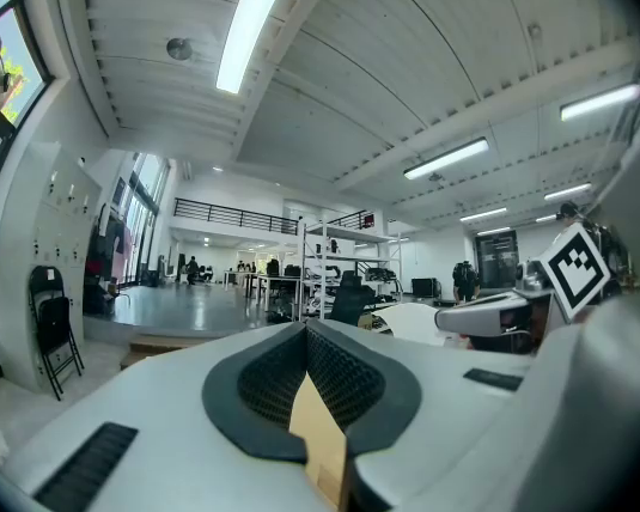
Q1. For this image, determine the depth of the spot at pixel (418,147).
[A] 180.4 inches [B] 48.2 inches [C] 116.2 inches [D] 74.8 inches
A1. [D] 74.8 inches

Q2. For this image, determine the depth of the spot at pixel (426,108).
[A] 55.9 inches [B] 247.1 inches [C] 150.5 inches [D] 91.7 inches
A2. [A] 55.9 inches

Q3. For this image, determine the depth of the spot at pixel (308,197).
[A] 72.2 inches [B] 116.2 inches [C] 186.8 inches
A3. [C] 186.8 inches

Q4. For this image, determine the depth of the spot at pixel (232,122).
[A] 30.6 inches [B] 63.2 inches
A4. [B] 63.2 inches

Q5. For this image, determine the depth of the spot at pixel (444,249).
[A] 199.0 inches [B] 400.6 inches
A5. [A] 199.0 inches

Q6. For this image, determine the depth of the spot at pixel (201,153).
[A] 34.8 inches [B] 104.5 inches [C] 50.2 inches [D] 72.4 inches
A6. [D] 72.4 inches

